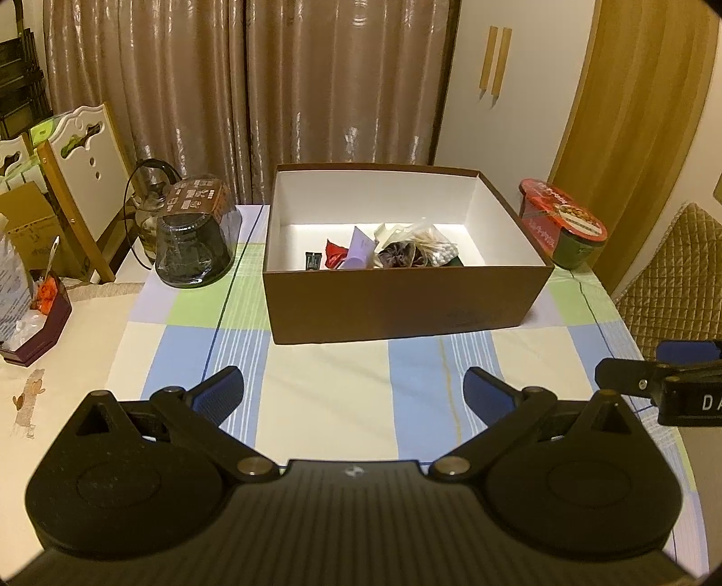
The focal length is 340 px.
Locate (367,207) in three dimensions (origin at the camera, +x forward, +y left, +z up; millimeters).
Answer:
(535, -21, 131)

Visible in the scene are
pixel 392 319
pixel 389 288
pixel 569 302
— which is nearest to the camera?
pixel 389 288

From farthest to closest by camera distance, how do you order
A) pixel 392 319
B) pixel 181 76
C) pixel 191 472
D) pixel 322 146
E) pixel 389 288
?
pixel 322 146 → pixel 181 76 → pixel 392 319 → pixel 389 288 → pixel 191 472

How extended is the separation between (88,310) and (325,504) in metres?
0.945

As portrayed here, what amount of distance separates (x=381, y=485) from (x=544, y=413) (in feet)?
0.165

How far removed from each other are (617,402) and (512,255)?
0.404 m

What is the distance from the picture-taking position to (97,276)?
0.812m

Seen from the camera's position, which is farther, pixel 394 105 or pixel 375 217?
pixel 394 105

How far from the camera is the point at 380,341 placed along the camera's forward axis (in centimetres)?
40.0

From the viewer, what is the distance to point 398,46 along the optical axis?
3.417 ft

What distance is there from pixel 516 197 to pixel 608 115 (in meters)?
0.331

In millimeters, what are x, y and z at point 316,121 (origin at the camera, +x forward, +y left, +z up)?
(1274, 159, 691)

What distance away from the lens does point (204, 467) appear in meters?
0.056

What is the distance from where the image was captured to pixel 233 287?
17.37 inches

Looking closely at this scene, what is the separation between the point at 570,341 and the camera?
0.414 meters

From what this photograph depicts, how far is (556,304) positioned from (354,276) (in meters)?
0.353

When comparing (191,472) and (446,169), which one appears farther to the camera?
(446,169)

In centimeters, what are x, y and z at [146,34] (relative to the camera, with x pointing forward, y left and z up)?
(83.8, 81.7, 99.2)

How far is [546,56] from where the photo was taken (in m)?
0.524

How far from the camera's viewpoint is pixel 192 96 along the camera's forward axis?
1.082m

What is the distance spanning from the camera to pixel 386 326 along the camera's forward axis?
381 millimetres

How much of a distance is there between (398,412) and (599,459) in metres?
0.301

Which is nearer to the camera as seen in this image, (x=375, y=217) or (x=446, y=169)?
(x=446, y=169)
